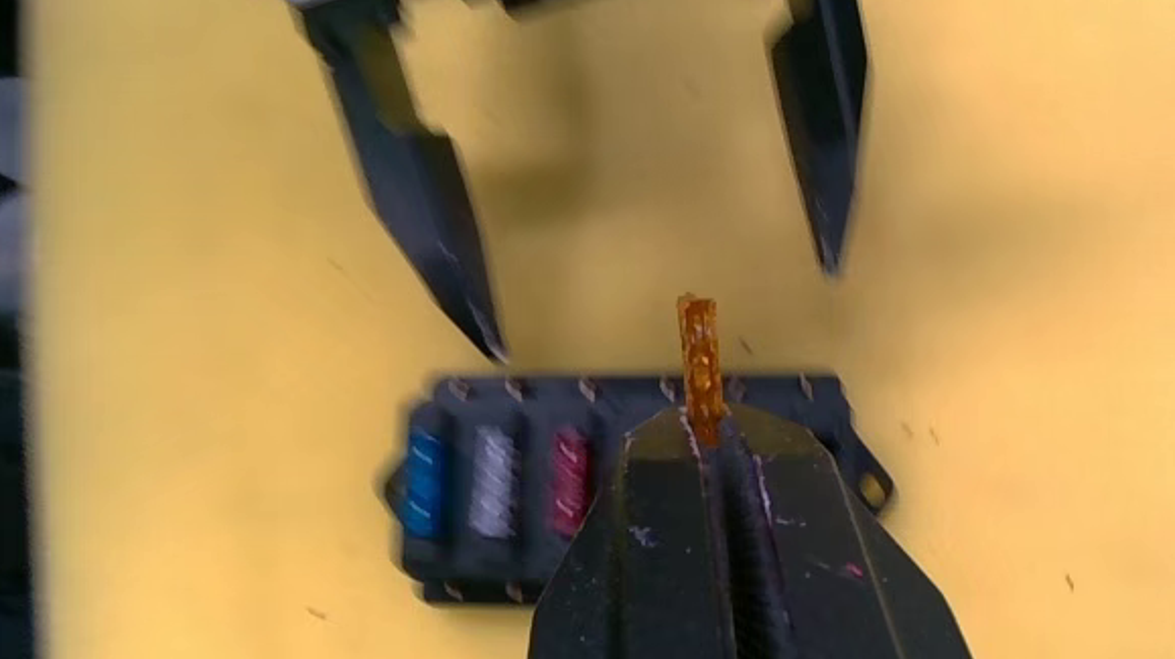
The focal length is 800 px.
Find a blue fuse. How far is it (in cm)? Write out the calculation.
Location: (425, 457)
Endpoints: (420, 538), (424, 430)
Span in the image = √((424 − 420)² + (538 − 430)²) = 108 px
True span ≈ 2.2 cm
Depth = focal length × true span / span in the image = 800 × 2.2 / 108 = 16.3 cm
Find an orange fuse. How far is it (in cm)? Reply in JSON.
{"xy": [705, 402], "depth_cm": 9.1}
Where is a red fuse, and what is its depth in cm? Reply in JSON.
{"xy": [569, 493], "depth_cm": 15.8}
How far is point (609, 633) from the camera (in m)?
0.062
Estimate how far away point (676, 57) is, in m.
0.199
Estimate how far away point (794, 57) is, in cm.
15.2
